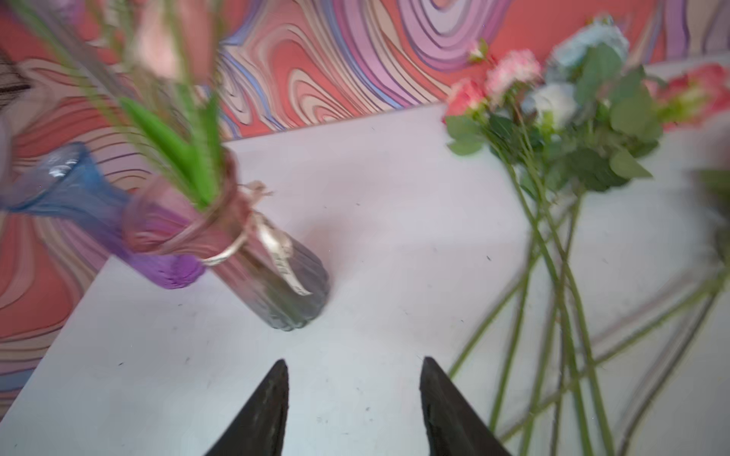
Seen from the camera, pixel (579, 19) lies at a depth of 40 centimetres.
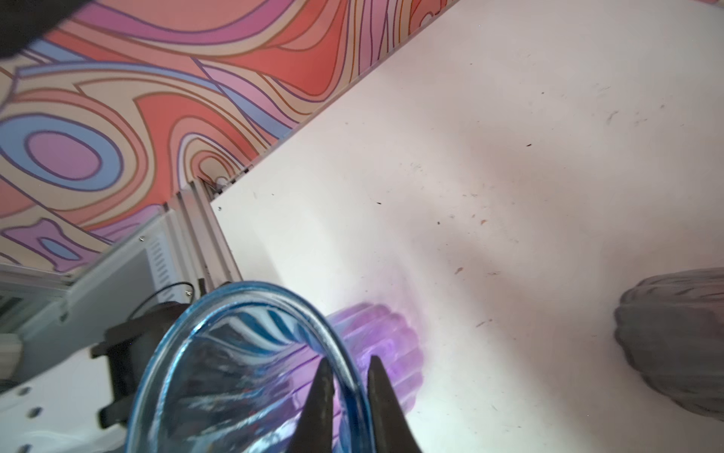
Seen from the camera, pixel (428, 300) lies at a depth of 29 centimetres.
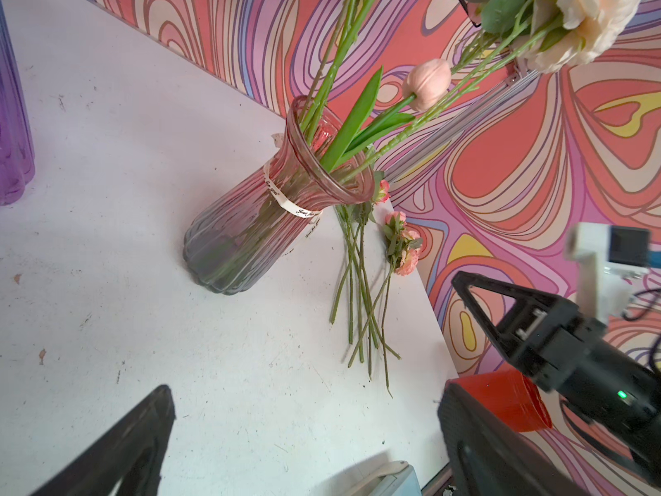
Seen from the camera, pixel (210, 160) lies at a depth of 41 centimetres.
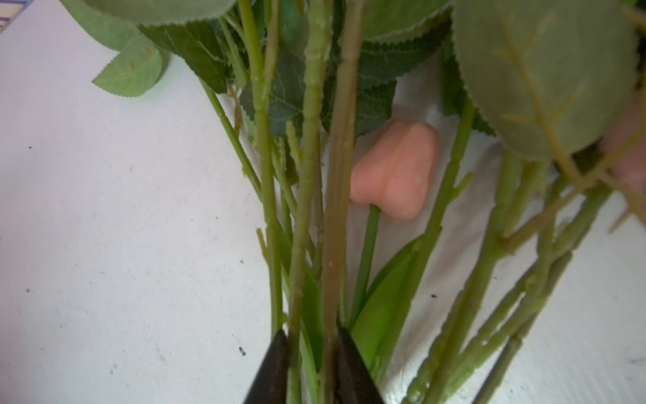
Seen from the camera, pixel (120, 227) lies at a depth of 18 centimetres.
